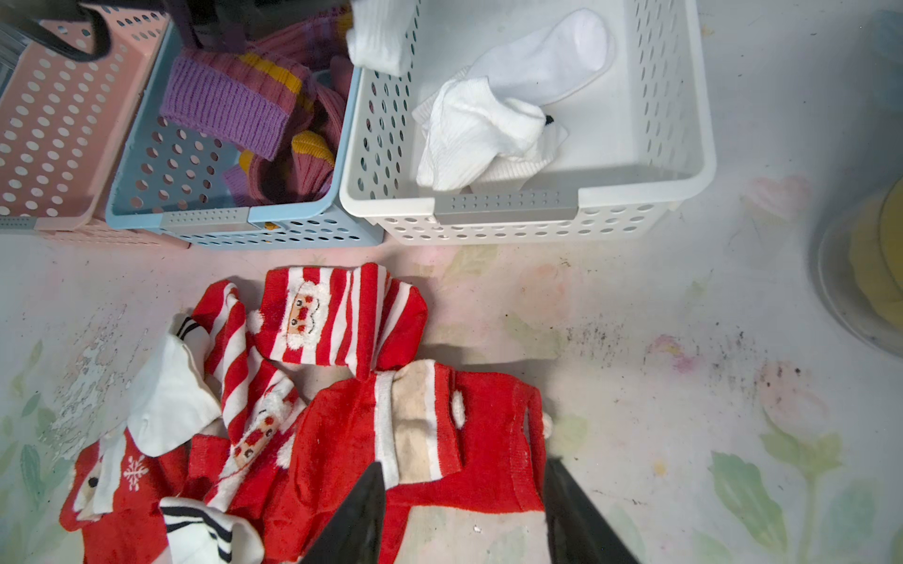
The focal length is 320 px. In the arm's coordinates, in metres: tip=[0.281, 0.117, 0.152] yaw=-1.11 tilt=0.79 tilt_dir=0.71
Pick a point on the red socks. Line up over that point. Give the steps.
Red socks: at (488, 414)
Spot straight below the gripper: (503, 429)
Error right in the image ≈ -0.010 m
Error up in the image ≈ 0.009 m
Image right, in the arm's axes = (cos(yaw), sin(yaw)) = (cos(-1.11), sin(-1.11)) = (0.445, -0.896)
Image up, in the arm's axes = (-sin(yaw), cos(yaw)) = (0.896, 0.445)
Move = error right × image right + error up × image up = -0.010 × (0.445, -0.896) + 0.009 × (0.896, 0.445) = (0.004, 0.013) m
Target = tip + move = (0.281, 0.117) + (0.004, 0.013) = (0.285, 0.130) m
Length of the move = √(0.004² + 0.013²) = 0.014 m
Lined up before the move (within 0.02 m)? 0.014 < 0.02, so yes
